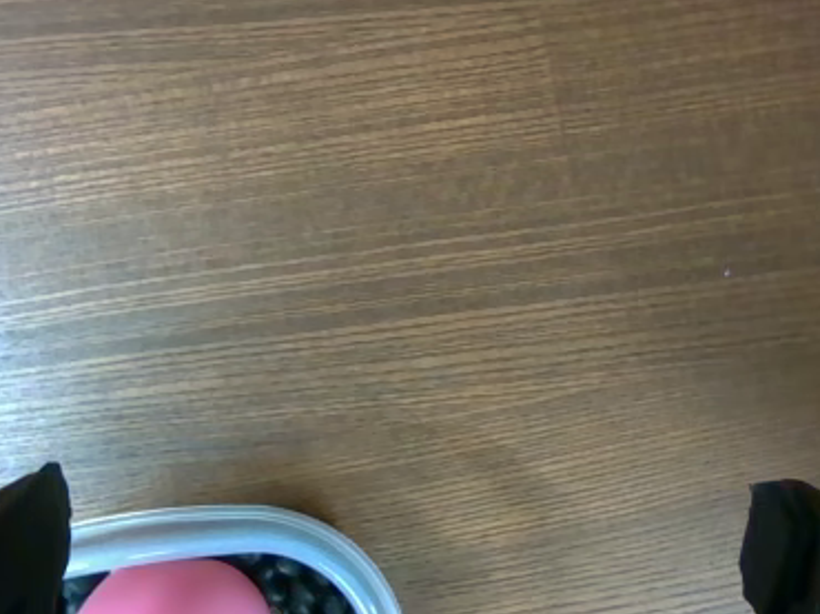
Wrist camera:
Straight-line range from the fingertips to the pink scoop: 5.6 inches.
